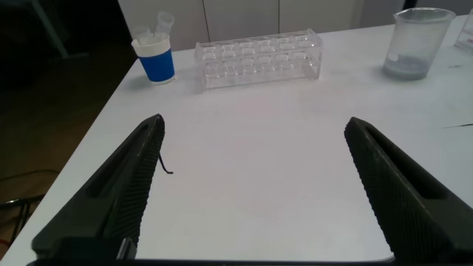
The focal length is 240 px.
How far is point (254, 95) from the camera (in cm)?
45.1
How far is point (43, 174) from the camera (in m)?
1.459
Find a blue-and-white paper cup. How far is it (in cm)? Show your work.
Location: (153, 54)
Opposite edges: (150, 44), (157, 83)
Size in the image = √((157 - 150)² + (83 - 44)²) = 40 px
True size ≈ 8.5 cm
Distance from the camera = focal length · true size / size in the image = 240 · 8.5 / 40 = 51.0 cm
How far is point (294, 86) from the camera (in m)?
0.461
